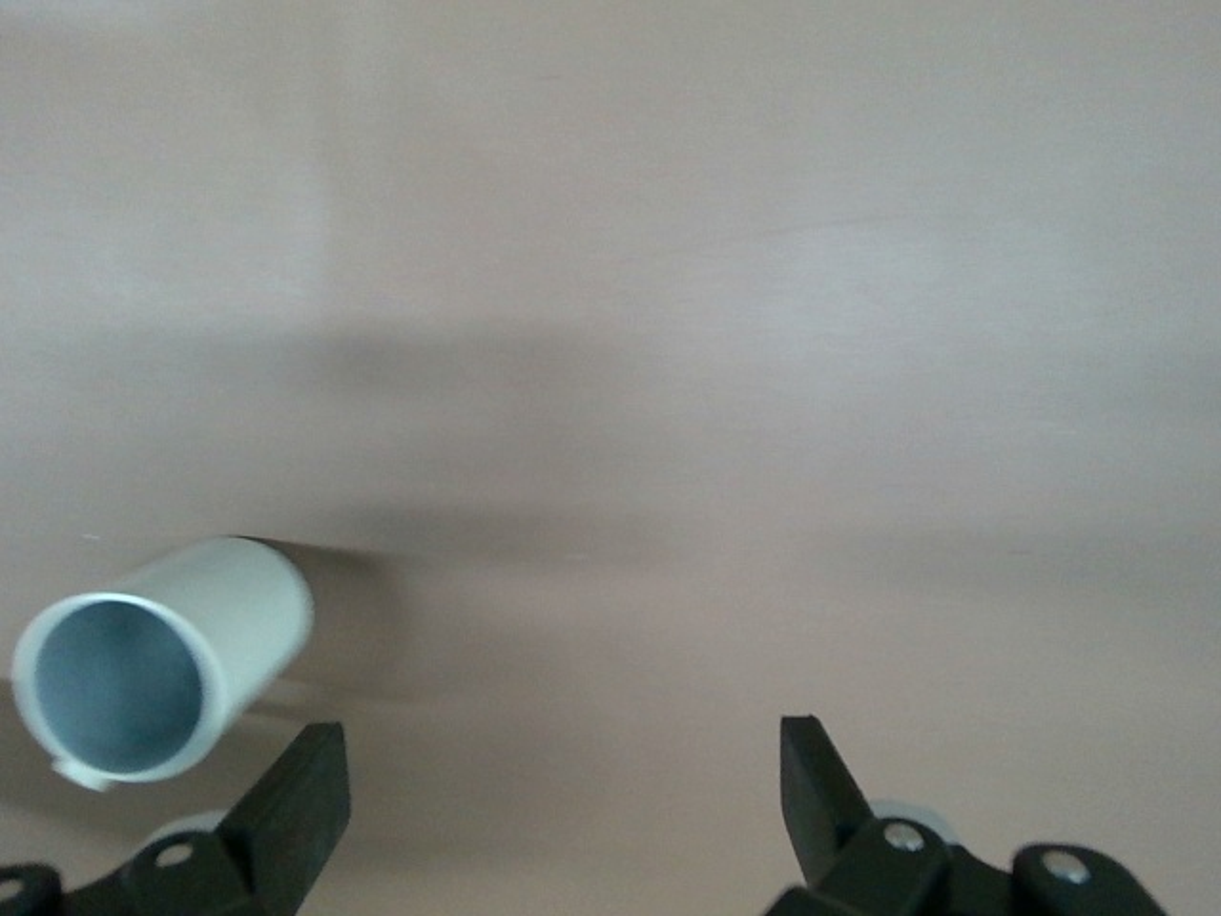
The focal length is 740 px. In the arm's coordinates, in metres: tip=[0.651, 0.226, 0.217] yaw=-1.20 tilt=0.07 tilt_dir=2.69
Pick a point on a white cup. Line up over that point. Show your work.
White cup: at (134, 672)
Where the gripper would land: (612, 504)
Error right in the image ~ -0.227 m
Error up in the image ~ -0.070 m
Image right, in the arm's axes = (cos(yaw), sin(yaw)) = (cos(-1.20), sin(-1.20)) = (0.362, -0.932)
Image up, in the arm's axes = (-sin(yaw), cos(yaw)) = (0.932, 0.362)
Move = error right * image right + error up * image up = -0.227 * (0.362, -0.932) + (-0.070) * (0.932, 0.362) = (-0.147, 0.186) m
New position = tip + move = (0.651, 0.226) + (-0.147, 0.186) = (0.504, 0.412) m
Distance to move = sqrt((-0.147)**2 + 0.186**2) = 0.237 m
Lined up before the move (within 0.02 m)? 0.237 >= 0.02, so no
